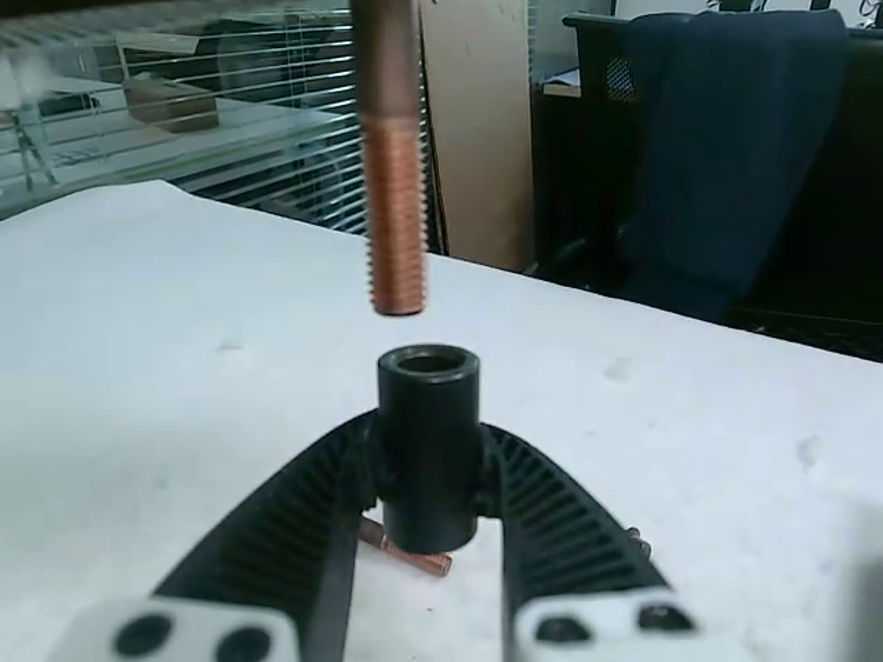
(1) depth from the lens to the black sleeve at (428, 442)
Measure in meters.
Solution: ~0.118 m
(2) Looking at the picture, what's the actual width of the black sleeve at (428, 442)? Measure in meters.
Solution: ~0.020 m
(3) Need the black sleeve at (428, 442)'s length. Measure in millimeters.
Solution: ~42 mm
